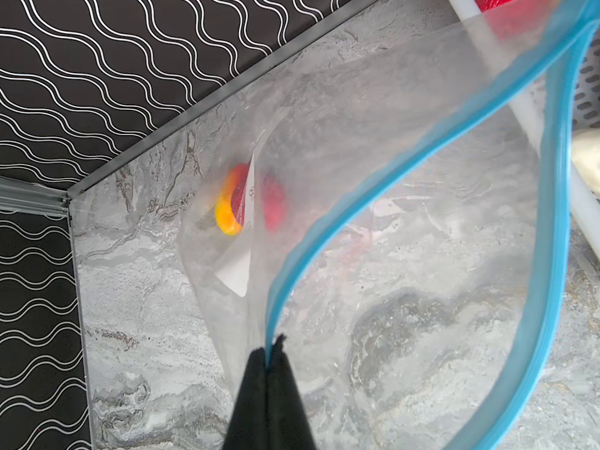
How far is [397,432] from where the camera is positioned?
32.4 cm

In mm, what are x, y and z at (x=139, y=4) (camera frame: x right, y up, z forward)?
(-179, 229, 312)

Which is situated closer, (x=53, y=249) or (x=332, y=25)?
(x=332, y=25)

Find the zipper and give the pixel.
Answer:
(557, 219)

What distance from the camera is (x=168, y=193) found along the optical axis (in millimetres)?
441

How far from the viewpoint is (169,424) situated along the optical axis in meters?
0.402

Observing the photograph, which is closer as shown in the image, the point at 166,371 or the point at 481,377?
the point at 481,377

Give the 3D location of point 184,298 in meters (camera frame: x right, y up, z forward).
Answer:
(-0.155, -0.088, 0.414)

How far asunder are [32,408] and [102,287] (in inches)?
6.73

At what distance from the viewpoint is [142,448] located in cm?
41.1

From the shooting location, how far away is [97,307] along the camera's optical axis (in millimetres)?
461

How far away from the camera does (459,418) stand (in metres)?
0.310

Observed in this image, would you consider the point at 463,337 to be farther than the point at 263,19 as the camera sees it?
No

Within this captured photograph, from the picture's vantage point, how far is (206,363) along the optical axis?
1.294ft

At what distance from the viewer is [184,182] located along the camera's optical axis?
434 mm

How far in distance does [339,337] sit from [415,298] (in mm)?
86

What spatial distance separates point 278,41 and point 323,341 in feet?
1.218

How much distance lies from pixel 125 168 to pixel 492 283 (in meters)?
0.502
